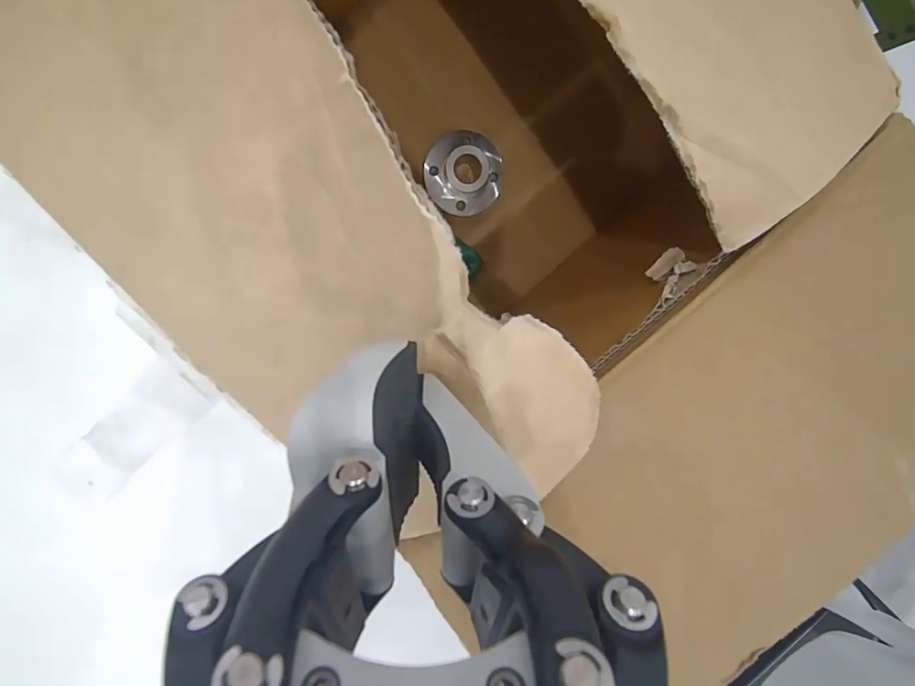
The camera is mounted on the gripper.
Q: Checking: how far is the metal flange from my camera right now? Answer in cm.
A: 30.2
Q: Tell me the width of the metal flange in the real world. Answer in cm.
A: 5.7
